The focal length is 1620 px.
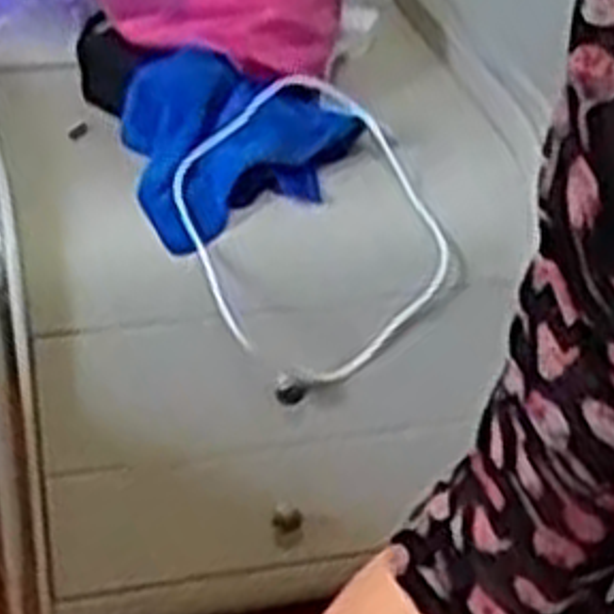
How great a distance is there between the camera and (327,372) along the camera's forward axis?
1.27 m

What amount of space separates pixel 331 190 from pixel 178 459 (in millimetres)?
239

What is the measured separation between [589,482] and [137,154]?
90.1cm

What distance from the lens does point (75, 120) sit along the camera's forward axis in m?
1.31

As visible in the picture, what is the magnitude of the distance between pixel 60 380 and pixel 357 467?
25.5 centimetres

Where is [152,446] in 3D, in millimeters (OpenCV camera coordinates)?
(-120, 108, 1251)

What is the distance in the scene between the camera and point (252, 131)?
1258 millimetres

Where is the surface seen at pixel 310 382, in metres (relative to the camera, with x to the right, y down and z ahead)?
(0.002, 0.059, 1.270)

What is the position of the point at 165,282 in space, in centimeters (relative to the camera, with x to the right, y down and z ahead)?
(-10.7, -1.8, 122.5)

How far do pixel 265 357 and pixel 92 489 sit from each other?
0.17 metres

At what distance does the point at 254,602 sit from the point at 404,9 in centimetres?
56.3

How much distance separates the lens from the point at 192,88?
1.23 metres

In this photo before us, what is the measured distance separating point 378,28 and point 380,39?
1.2cm

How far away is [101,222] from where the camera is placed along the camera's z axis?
123.9 cm

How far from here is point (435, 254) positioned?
49.69 inches

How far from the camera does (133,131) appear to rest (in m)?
1.23

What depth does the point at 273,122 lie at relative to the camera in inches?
49.81

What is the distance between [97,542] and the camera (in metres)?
1.26
